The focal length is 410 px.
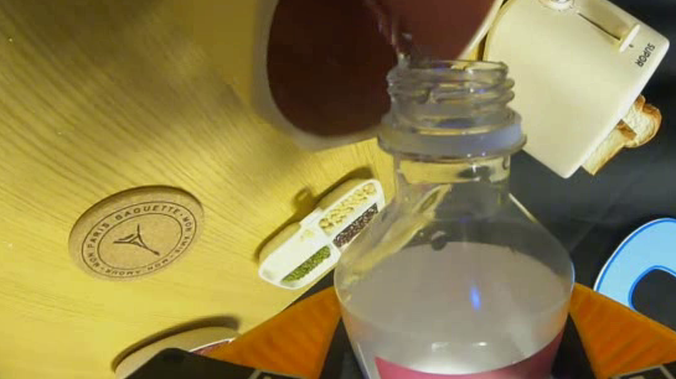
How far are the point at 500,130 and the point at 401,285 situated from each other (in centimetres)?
4.8

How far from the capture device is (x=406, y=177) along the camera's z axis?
96 mm

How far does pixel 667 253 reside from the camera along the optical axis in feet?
1.766

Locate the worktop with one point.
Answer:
(30,20)

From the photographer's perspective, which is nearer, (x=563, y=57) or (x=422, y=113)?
(x=422, y=113)

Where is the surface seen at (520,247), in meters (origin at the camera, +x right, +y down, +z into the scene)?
(0.043, 0.018, 0.092)

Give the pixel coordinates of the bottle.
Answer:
(452, 294)

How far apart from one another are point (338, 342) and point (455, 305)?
4.2 cm

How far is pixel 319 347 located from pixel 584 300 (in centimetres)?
8.3

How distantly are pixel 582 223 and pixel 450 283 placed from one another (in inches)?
24.97

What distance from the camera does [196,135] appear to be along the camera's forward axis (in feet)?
0.748

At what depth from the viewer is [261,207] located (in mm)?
339

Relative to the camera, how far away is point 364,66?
107 mm

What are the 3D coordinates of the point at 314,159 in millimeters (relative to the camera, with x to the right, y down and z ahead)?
(-20, -28, 342)

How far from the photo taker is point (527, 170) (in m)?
0.646

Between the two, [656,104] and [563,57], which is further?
[656,104]

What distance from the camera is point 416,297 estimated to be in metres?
0.093

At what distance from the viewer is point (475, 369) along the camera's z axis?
9.0 centimetres

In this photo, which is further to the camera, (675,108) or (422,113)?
(675,108)
